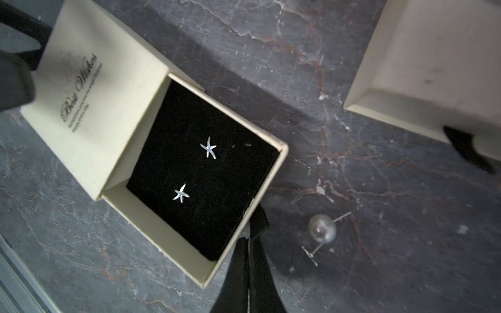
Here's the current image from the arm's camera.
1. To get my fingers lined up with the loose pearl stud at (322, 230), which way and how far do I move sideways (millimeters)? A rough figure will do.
Right 38 mm
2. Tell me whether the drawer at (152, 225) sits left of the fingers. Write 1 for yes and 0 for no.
1
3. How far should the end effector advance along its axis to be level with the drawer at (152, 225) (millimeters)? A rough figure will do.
Approx. 18 mm
